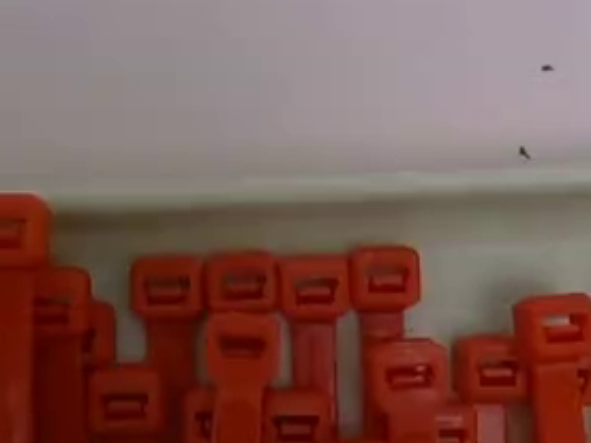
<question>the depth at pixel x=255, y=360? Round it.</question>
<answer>approximately 11 centimeters</answer>
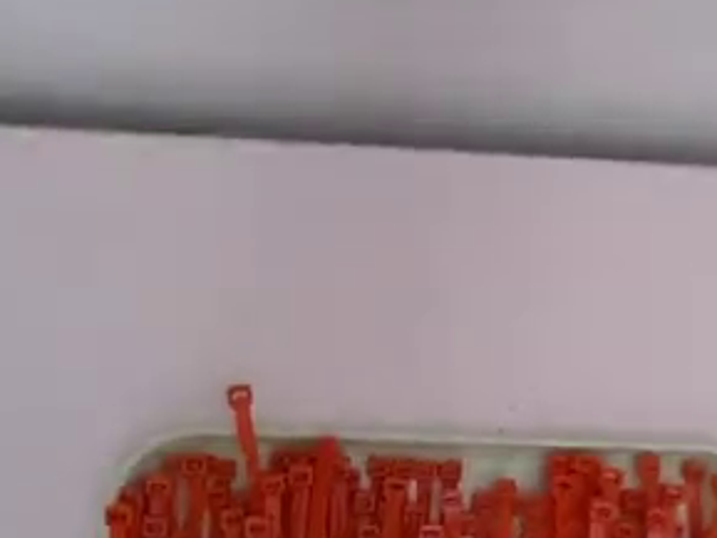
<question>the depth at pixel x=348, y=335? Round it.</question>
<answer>approximately 41 centimeters</answer>
